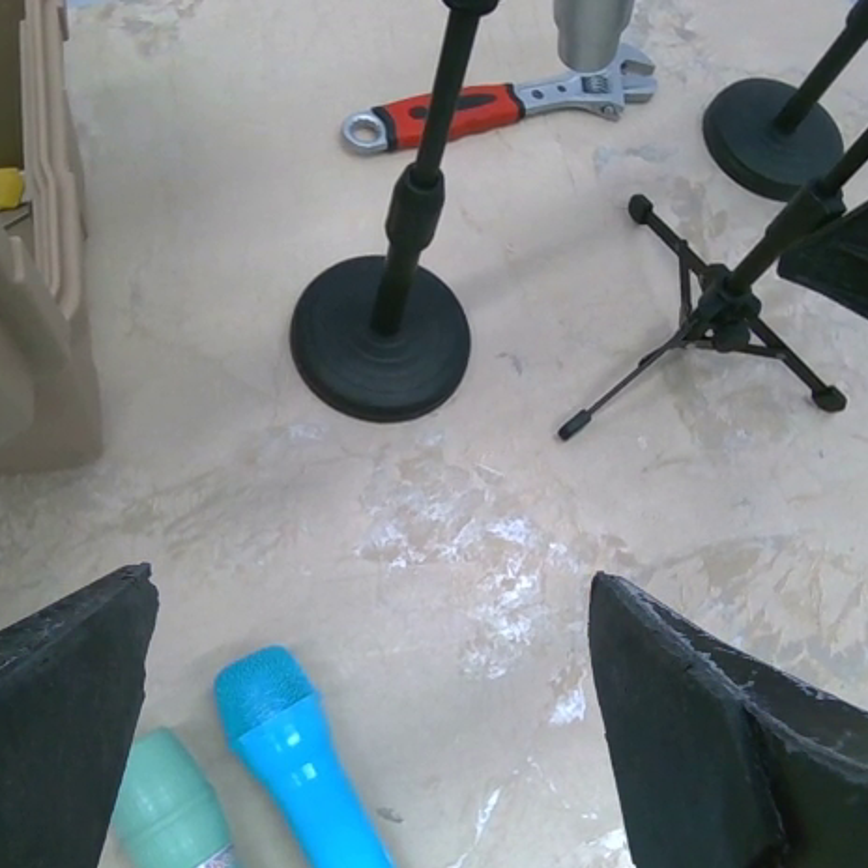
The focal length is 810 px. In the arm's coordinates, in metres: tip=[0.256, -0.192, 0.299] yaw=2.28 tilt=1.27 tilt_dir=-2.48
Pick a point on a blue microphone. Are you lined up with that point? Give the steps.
Blue microphone: pixel (268, 702)
Going straight down, the gripper lands at: (317, 725)
Error right in the picture ~ -0.023 m
Error up in the picture ~ 0.009 m
Picture right, in the arm's axes = (cos(yaw), sin(yaw)) = (cos(2.28), sin(2.28)) = (-0.651, 0.759)
Picture up, in the arm's axes = (-sin(yaw), cos(yaw)) = (-0.759, -0.651)
Move = error right * picture right + error up * picture up = -0.023 * (-0.651, 0.759) + 0.009 * (-0.759, -0.651) = (0.008, -0.023) m
Target = tip + move = (0.256, -0.192) + (0.008, -0.023) = (0.264, -0.215) m
Distance to move = sqrt(0.008**2 + (-0.023)**2) = 0.024 m
Lined up (within 0.02 m)? 0.024 >= 0.02, so no
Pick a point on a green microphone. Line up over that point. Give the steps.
Green microphone: pixel (169, 824)
Going straight down, the gripper lands at: (317, 725)
Error right in the picture ~ -0.061 m
Error up in the picture ~ -0.042 m
Picture right, in the arm's axes = (cos(yaw), sin(yaw)) = (cos(2.28), sin(2.28)) = (-0.651, 0.759)
Picture up, in the arm's axes = (-sin(yaw), cos(yaw)) = (-0.759, -0.651)
Move = error right * picture right + error up * picture up = -0.061 * (-0.651, 0.759) + (-0.042) * (-0.759, -0.651) = (0.072, -0.019) m
Target = tip + move = (0.256, -0.192) + (0.072, -0.019) = (0.328, -0.211) m
Distance to move = sqrt(0.072**2 + (-0.019)**2) = 0.074 m
Lined up already (within 0.02 m)? 0.074 >= 0.02, so no
